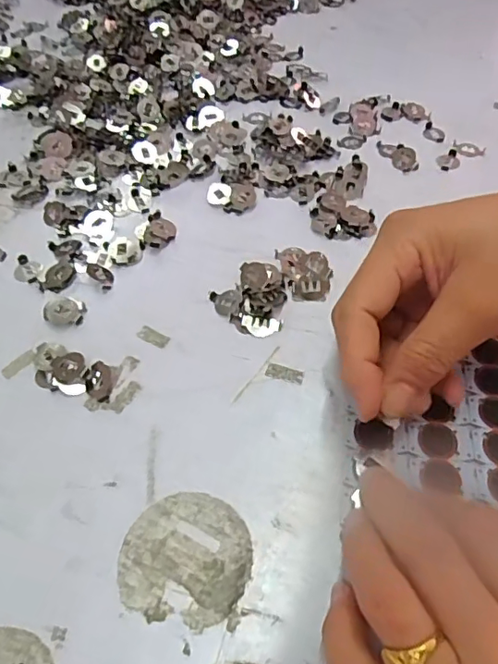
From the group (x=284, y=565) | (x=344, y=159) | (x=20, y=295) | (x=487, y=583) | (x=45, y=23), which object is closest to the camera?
(x=487, y=583)

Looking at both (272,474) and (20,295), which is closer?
(272,474)

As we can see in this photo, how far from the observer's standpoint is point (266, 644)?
0.211 m

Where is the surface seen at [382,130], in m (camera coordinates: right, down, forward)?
(0.102, -0.154, 0.398)

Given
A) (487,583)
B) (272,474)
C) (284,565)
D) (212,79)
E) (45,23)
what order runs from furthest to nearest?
(45,23) > (212,79) > (272,474) > (284,565) > (487,583)

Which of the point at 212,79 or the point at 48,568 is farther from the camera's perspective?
the point at 212,79

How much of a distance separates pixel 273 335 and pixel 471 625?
16.4 centimetres

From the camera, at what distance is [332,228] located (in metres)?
0.333

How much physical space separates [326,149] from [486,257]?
20.1cm

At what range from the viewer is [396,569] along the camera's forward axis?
0.187 metres

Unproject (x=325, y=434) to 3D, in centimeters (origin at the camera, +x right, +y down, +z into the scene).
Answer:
(3.7, 4.9, 25.8)

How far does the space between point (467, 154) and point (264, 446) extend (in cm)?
26.9

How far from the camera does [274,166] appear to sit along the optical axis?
0.374 m

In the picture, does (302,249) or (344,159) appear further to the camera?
(344,159)

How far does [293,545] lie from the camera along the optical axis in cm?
23.1

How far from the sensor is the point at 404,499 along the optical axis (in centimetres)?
20.9

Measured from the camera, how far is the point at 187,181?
0.369 metres

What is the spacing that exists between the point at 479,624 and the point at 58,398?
0.209 m

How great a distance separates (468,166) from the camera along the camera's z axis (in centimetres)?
37.4

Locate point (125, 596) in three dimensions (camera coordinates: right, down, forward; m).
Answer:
(-0.050, 0.107, 0.223)

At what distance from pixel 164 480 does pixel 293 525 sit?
0.062 meters

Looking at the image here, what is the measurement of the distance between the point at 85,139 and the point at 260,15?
249 millimetres

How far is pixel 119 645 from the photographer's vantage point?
21.3cm
